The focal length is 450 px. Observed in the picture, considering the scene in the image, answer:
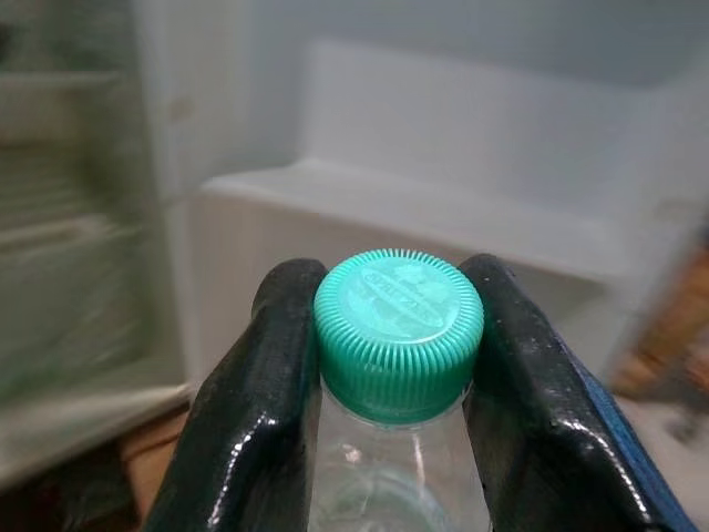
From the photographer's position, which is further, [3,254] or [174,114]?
[3,254]

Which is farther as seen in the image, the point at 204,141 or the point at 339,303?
the point at 204,141

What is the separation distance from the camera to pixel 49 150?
2.208ft

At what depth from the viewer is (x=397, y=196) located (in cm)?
31.6

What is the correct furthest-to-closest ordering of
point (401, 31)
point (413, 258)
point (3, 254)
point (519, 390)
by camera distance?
1. point (3, 254)
2. point (401, 31)
3. point (413, 258)
4. point (519, 390)

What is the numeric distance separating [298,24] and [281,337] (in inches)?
11.68

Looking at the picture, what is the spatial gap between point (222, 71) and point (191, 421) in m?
0.306

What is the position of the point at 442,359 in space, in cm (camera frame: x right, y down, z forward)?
(1.4, 1.6, 7.0)

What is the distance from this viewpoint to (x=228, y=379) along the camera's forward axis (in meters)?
0.062

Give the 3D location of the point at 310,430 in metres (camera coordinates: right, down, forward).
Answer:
(-0.006, 0.026, 0.066)

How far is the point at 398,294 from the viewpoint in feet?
0.258

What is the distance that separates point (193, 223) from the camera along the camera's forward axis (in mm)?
337

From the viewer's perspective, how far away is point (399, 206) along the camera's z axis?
0.307 meters

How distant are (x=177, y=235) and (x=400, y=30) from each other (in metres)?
0.215

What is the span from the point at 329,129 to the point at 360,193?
61mm

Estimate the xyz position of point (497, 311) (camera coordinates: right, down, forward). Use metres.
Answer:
(0.024, 0.009, 0.073)

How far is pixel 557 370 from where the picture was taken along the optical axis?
62mm

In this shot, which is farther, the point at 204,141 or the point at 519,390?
the point at 204,141

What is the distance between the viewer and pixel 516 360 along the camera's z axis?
2.53 inches

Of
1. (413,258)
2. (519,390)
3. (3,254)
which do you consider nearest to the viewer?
(519,390)

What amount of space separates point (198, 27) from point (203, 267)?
17.7 cm

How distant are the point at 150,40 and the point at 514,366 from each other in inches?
11.16

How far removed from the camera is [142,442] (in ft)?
1.991
